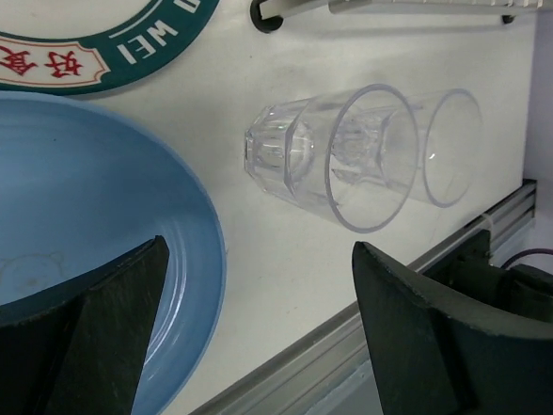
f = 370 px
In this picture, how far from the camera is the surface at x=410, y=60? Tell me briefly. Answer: Estimated at 35.3cm.
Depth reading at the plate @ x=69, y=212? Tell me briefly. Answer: 19.0cm or so.
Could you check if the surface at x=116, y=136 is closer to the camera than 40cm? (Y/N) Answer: Y.
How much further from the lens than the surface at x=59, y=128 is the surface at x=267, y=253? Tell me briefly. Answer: About 11.3cm.
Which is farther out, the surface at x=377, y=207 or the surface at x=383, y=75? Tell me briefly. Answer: Looks like the surface at x=383, y=75.
